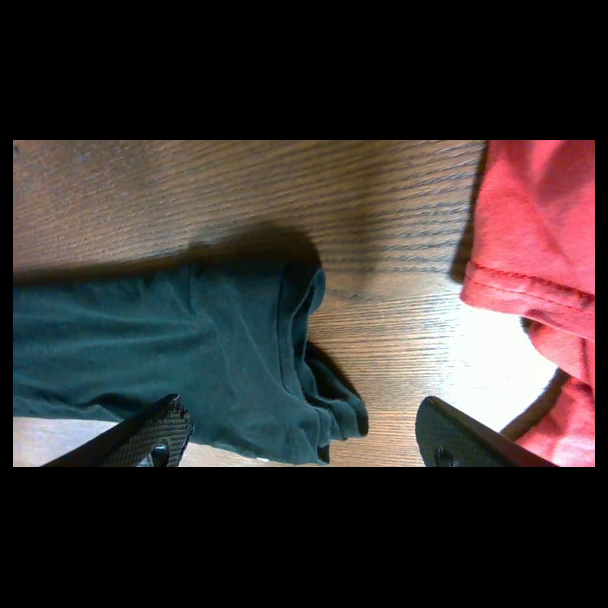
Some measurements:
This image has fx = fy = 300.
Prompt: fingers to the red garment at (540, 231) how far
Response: 9.3 cm

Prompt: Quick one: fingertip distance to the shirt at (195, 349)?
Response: 9.6 cm

